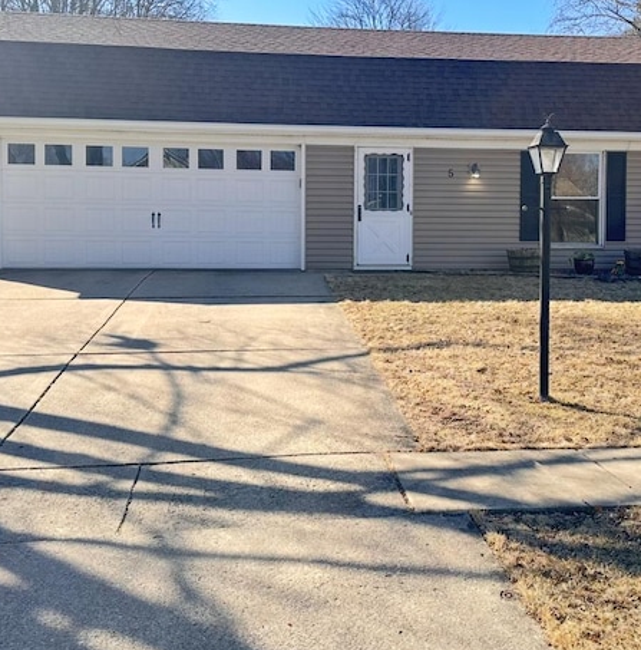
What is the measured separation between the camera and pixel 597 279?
1241cm

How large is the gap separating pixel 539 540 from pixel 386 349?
394 centimetres

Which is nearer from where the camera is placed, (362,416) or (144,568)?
(144,568)

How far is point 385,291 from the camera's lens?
10.7m

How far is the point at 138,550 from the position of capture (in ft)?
11.6

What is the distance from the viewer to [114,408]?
223 inches

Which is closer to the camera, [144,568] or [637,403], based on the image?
[144,568]

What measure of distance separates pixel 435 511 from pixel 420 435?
119cm

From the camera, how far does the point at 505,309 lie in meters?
9.48

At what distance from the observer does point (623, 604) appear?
9.64 feet

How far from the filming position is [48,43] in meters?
12.9

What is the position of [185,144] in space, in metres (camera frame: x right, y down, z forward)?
(-2.23, -3.01, 12.80)

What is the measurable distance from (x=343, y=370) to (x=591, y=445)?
2432mm

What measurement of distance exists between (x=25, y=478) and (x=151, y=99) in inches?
376

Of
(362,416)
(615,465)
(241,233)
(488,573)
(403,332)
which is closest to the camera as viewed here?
(488,573)

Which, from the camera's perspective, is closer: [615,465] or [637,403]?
[615,465]

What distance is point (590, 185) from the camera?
13.4m

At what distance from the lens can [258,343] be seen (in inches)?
304

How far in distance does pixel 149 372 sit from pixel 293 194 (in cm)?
703

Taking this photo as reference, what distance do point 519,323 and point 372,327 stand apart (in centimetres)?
172

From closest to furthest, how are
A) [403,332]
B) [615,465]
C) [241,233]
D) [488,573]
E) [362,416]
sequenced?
[488,573]
[615,465]
[362,416]
[403,332]
[241,233]

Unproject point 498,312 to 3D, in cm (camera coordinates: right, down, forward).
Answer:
(217, -16, 926)

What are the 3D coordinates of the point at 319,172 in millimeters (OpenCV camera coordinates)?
(-22, -2587, 12997)
